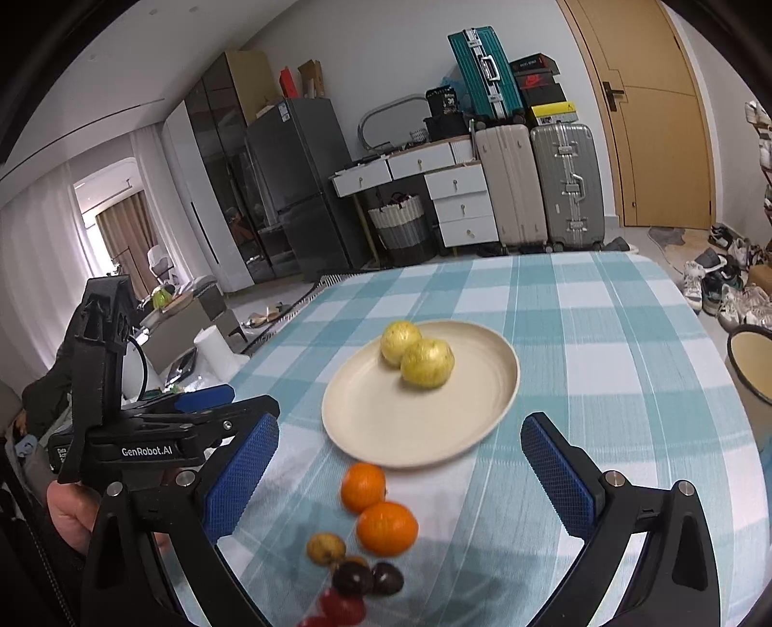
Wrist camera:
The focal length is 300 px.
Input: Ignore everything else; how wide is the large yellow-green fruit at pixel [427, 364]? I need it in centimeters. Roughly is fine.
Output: Looks like 5 cm.
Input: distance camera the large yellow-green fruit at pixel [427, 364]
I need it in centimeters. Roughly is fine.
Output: It's about 27 cm away.
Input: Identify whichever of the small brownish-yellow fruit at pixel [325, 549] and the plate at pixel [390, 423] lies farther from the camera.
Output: The plate is more distant.
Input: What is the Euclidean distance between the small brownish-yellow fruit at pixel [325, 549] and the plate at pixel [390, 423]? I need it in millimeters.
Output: Around 136 mm.
